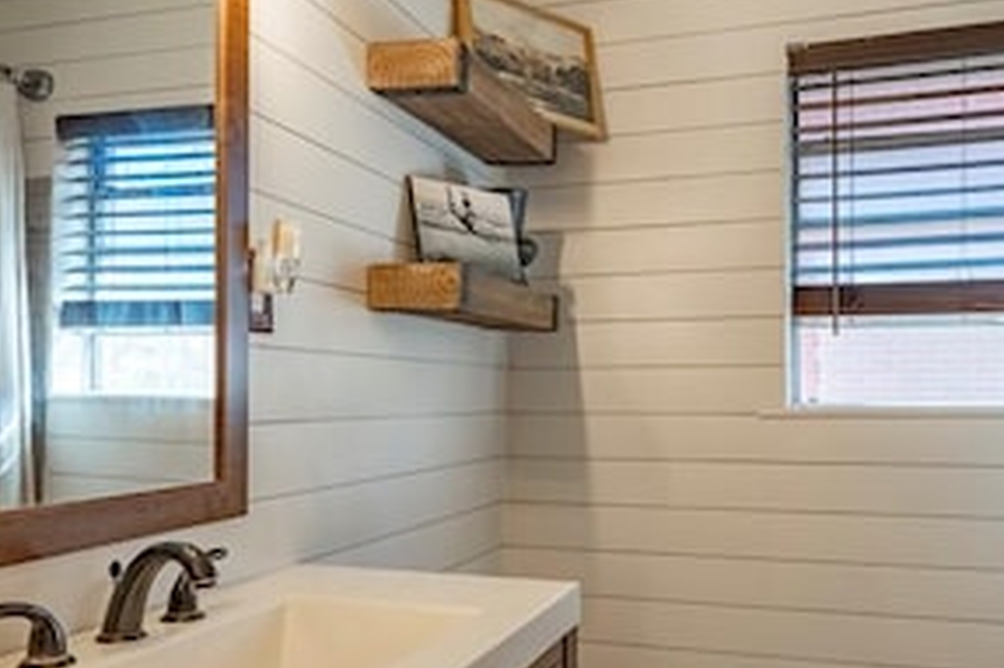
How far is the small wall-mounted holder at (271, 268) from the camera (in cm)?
154.1
